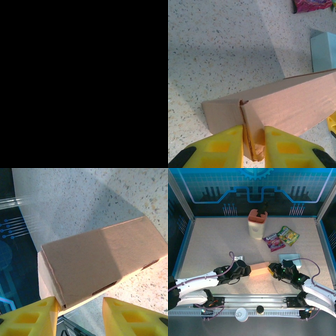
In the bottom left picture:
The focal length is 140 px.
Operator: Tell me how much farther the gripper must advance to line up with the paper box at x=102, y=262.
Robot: 0.011 meters
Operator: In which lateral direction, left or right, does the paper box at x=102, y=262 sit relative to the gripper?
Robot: right
